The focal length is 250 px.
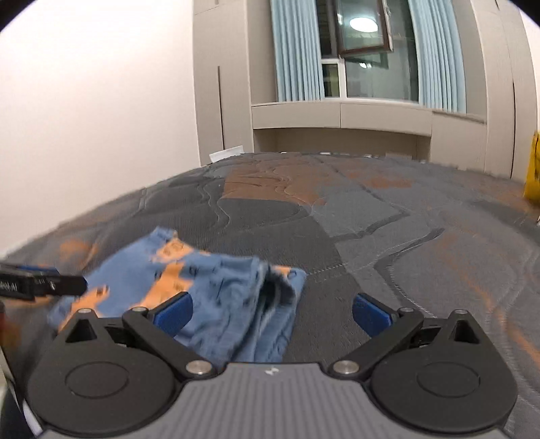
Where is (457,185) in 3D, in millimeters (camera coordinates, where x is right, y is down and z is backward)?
(619, -162, -670)

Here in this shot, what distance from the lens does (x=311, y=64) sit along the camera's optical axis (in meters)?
1.823

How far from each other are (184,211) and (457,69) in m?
2.374

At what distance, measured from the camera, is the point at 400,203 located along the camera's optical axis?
1.647 feet

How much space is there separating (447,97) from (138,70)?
2.424m

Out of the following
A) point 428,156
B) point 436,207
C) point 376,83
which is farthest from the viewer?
point 376,83

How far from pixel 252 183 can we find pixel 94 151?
1.195m

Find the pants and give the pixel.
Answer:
[209, 287]

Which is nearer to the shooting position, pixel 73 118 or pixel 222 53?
pixel 73 118

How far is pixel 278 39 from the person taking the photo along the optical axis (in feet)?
5.889

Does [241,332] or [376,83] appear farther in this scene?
[376,83]

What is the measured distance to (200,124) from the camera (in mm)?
1965

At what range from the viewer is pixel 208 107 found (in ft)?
6.140

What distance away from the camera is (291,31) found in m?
1.727

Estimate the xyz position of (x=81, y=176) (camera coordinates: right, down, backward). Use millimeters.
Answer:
(-1139, -335, -1128)

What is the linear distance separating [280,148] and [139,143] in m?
1.240

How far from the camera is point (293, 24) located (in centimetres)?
168.5

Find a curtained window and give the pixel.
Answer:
(368,61)

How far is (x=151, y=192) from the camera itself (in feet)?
2.321
